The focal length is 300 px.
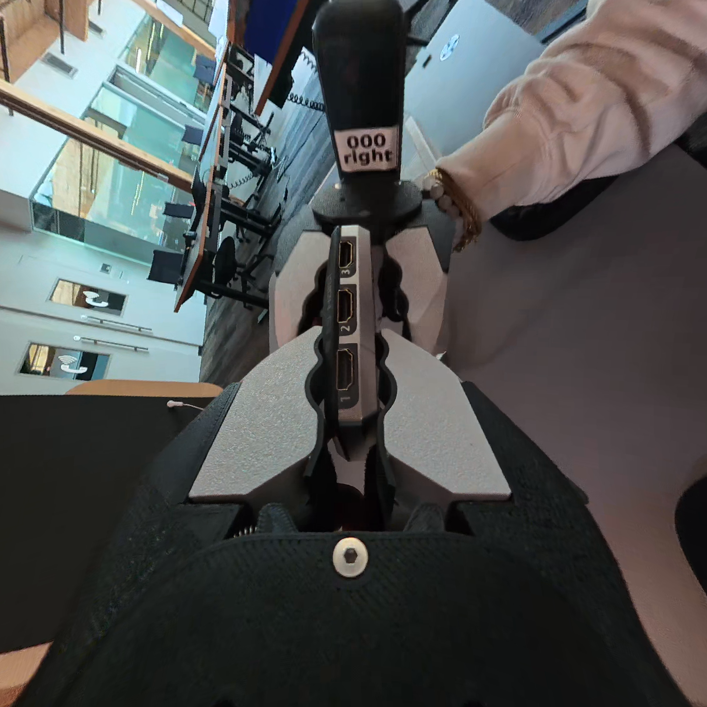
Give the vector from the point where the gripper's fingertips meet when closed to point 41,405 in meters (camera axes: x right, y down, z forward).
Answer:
(-0.442, 0.084, 0.277)

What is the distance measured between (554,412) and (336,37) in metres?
0.301

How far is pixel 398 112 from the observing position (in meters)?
0.167

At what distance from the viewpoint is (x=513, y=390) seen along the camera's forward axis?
0.294 m

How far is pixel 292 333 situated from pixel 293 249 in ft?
0.208

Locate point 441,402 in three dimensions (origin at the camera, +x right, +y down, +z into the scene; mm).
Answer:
(26, 14, 86)

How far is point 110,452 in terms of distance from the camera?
421mm

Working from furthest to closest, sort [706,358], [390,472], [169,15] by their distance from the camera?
[169,15] → [706,358] → [390,472]

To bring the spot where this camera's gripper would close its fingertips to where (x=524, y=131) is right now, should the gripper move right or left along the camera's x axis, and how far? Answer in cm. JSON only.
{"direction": "right", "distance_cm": 12.6}

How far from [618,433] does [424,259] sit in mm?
212

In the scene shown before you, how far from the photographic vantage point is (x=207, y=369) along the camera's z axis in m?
4.455

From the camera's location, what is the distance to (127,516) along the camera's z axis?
59 millimetres

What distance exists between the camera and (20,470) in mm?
378

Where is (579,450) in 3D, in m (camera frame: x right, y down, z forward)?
(0.186, 0.080, 0.244)

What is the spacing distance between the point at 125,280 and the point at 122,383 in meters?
5.611

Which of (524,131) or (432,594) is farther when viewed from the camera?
(524,131)

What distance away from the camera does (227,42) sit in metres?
4.052

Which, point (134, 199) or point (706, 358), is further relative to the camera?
point (134, 199)

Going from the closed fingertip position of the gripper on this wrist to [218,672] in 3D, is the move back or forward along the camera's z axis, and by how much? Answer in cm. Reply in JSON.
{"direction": "back", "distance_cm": 10.5}

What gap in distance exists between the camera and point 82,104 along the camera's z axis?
4.946m

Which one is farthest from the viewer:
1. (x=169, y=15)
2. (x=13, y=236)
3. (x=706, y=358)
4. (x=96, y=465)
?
(x=169, y=15)

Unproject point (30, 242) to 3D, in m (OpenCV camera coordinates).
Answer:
(-4.602, -1.578, 4.230)

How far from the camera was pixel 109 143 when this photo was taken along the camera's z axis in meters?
3.522

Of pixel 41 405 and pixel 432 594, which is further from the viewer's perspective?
pixel 41 405

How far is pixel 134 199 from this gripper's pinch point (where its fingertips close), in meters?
6.336

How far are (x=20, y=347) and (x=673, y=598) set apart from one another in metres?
5.512

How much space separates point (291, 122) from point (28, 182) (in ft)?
12.040
